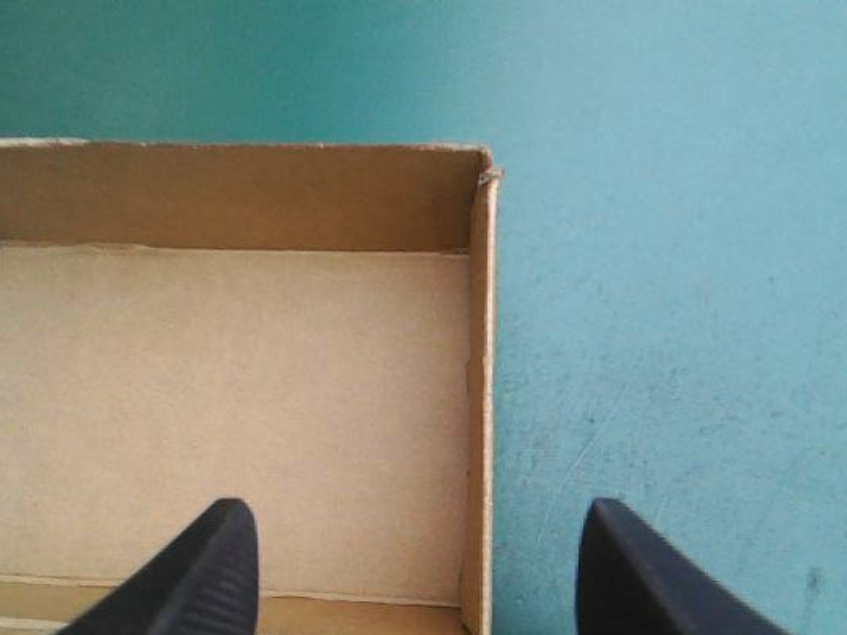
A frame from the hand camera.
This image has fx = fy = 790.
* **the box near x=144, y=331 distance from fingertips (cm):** 32.6
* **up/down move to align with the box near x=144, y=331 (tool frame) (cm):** 6.6 down
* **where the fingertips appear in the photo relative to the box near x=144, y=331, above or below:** below
